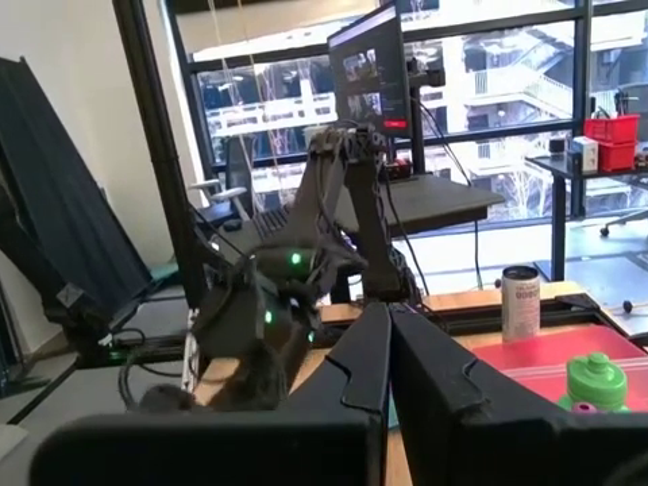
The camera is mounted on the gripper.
(1) How far away does the spot at (168, 277) sit from the point where this was shot (feet)? Digits only.
Solution: 11.5
(2) How far away does the spot at (58, 388) sit from the point where this was shot (feet)? Digits only.
Solution: 8.2
(3) How far away does the green bottle at (596, 378) sit from the point where this was shot (feet)? Digits only.
Solution: 1.2
